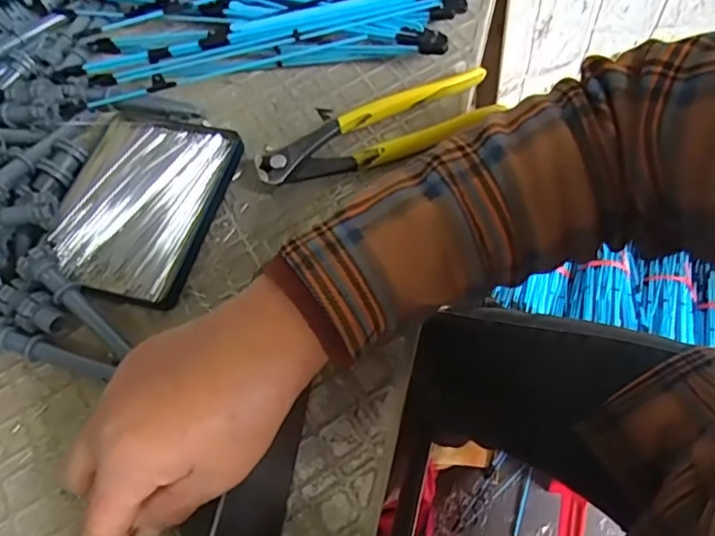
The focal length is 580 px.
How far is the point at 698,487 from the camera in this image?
38.3 centimetres

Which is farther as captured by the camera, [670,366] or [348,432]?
[670,366]

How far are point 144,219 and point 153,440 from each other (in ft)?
0.667

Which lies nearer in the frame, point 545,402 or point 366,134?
point 366,134

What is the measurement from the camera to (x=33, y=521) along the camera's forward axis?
1.016ft

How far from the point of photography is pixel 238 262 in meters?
0.365

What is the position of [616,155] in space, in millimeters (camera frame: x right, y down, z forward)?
(115, -50, 251)

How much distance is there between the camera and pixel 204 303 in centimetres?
35.5

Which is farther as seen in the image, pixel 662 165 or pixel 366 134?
pixel 366 134

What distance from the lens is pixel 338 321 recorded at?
24.1 cm

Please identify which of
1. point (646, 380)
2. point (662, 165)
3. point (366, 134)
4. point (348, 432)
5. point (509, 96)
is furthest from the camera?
point (509, 96)

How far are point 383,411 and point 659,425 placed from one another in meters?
0.250

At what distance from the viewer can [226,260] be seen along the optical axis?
1.202 feet

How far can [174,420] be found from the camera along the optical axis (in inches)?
9.07

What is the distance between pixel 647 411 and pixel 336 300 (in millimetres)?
316

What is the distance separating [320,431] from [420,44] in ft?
0.839

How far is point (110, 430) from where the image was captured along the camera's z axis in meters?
0.234

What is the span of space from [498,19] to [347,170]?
1.792ft

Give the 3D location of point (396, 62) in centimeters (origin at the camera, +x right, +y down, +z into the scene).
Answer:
(2.8, -14.7, 41.7)

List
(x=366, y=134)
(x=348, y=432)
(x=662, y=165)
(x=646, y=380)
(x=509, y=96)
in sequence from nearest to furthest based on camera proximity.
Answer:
(x=662, y=165)
(x=348, y=432)
(x=366, y=134)
(x=646, y=380)
(x=509, y=96)

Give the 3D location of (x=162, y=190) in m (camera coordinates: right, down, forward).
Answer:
(-0.129, -0.052, 0.402)

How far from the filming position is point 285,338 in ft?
0.786

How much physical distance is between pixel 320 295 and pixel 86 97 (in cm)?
28.4
